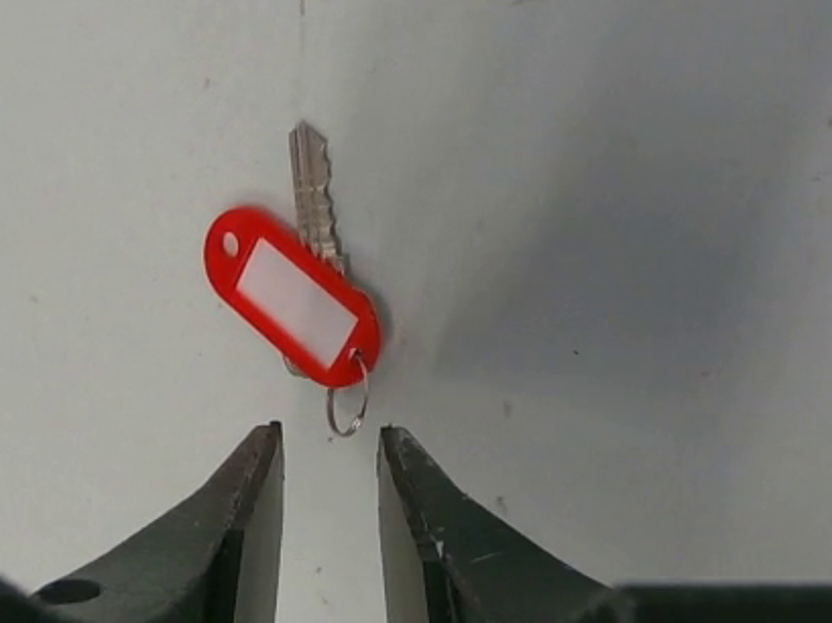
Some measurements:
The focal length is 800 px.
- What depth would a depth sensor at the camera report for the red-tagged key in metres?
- The distance from the camera to the red-tagged key is 0.173 metres.
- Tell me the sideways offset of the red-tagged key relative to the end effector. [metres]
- Relative to the jaws, the side-to-side position of the red-tagged key is 0.013 metres left.
